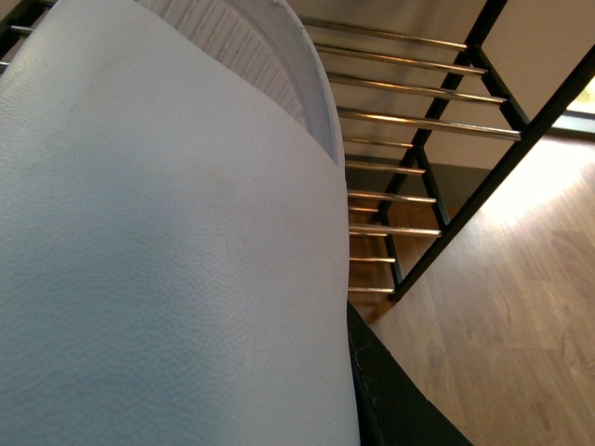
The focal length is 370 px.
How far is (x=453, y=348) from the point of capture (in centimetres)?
59.8

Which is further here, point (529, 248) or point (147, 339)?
point (529, 248)

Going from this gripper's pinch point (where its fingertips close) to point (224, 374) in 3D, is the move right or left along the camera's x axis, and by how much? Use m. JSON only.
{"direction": "left", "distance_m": 0.019}

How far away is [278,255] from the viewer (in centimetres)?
6.4

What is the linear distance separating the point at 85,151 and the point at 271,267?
35 millimetres

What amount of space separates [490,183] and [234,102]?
0.416 m

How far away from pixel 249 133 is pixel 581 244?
0.980 meters

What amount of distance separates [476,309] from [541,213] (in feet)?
1.217

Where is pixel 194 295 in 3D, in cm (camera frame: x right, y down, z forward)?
(-1.6, 1.0, 5.6)

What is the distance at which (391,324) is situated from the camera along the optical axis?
1.994 ft

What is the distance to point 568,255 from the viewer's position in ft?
2.557

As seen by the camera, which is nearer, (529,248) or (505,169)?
(505,169)

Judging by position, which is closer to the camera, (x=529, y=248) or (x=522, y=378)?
(x=522, y=378)

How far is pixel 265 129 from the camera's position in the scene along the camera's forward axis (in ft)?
0.232

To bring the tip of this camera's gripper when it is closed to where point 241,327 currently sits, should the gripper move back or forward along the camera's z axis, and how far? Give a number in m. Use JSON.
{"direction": "back", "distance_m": 0.043}

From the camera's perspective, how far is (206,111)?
0.218 ft

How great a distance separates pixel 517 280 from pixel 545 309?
0.068 meters

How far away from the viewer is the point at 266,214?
64mm

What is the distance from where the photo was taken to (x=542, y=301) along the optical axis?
2.258 ft

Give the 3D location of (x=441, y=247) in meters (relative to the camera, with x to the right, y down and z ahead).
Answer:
(0.192, 0.027, 0.494)

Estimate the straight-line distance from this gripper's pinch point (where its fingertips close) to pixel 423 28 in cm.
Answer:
48.9

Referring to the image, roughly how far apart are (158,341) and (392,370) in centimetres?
4.3

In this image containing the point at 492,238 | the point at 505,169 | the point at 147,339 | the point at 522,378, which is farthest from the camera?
the point at 492,238

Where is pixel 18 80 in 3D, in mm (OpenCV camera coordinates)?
(-47, -25, 62)

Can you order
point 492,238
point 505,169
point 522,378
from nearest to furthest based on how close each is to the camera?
point 505,169 → point 522,378 → point 492,238

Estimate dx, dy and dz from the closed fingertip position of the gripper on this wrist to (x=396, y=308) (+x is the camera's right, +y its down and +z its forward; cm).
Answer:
(16.0, 11.6, 52.8)

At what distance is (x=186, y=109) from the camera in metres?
0.065
